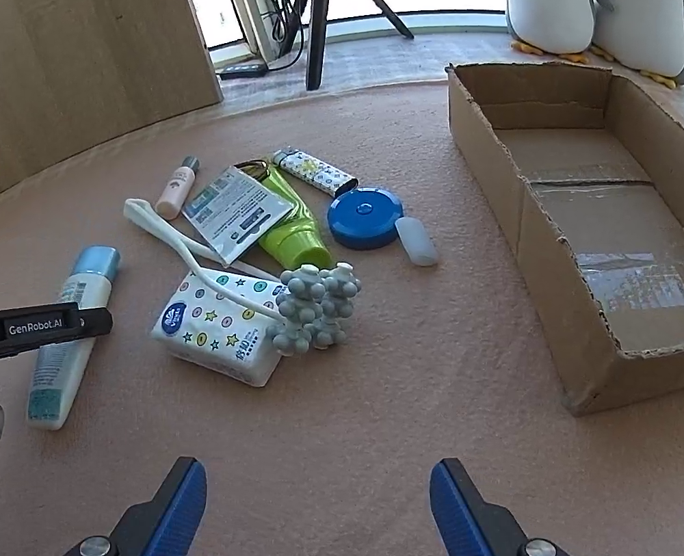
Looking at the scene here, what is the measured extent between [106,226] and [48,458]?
21.4 centimetres

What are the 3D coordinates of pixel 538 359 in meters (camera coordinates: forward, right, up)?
(0.203, 0.104, -0.039)

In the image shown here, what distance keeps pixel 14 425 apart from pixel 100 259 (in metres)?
0.14

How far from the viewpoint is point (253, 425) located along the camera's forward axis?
0.666 ft

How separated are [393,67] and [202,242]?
12.32 inches

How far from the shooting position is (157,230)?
29.3 centimetres

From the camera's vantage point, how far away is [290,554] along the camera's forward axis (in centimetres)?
15.9

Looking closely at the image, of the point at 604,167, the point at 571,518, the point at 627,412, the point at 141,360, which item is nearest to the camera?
the point at 571,518

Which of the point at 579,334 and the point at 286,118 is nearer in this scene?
the point at 579,334

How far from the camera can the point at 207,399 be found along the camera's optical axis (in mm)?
217

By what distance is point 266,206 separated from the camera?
0.912ft

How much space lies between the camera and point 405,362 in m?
0.21

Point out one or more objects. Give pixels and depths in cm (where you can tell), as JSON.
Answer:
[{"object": "pink mat", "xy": [314, 427], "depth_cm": 19.8}, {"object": "green tube", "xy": [293, 229], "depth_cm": 25.9}, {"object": "tissue pack", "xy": [215, 331], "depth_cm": 21.1}, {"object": "wooden board", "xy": [40, 38]}, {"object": "blue round case", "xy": [364, 218], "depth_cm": 26.8}, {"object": "lotion bottle", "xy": [66, 371], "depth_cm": 21.8}]

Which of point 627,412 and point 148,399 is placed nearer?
point 627,412

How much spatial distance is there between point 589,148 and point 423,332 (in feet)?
0.77

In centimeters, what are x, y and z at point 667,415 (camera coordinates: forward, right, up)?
(16.8, 17.7, -6.3)

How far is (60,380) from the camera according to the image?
21.3cm

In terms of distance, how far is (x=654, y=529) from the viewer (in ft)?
0.44
